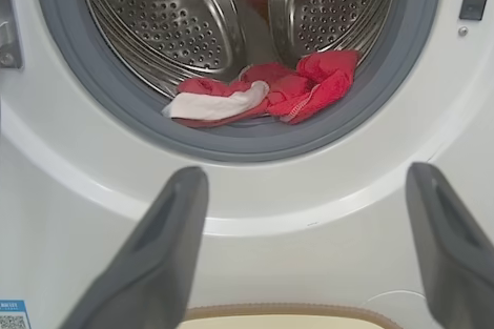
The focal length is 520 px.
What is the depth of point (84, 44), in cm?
44.2
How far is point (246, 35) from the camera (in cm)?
84.6
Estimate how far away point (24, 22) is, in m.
0.426
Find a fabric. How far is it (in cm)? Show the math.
Position in the image: (307, 88)
Edges: (168, 115), (352, 79)
Apparent size = √((352 - 168)² + (115 - 79)²) = 187 px
Real size ≈ 18.2 cm
Distance from the camera = focal length · real size / apparent size = 520 · 18.2 / 187 = 50.6 cm
